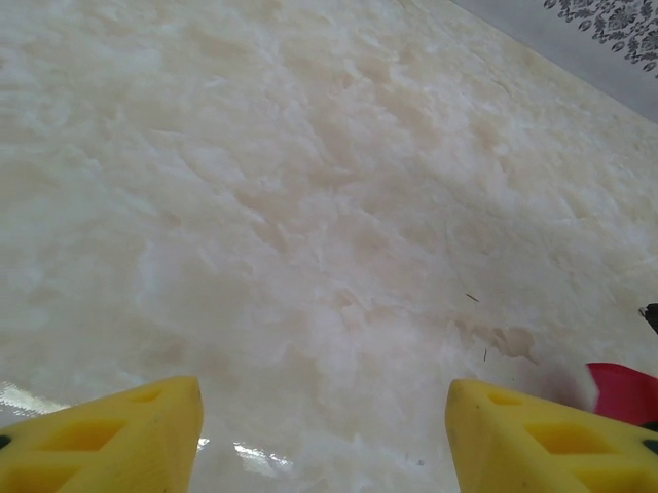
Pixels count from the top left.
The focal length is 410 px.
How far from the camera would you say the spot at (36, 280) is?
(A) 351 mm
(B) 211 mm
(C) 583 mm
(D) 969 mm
B
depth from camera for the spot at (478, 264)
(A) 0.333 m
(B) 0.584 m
A
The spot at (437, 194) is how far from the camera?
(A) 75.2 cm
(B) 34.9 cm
B
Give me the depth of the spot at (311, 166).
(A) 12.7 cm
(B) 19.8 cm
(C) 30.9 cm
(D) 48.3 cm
C
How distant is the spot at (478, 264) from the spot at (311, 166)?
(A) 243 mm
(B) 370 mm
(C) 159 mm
C
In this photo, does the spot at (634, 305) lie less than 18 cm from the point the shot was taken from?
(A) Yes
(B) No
B
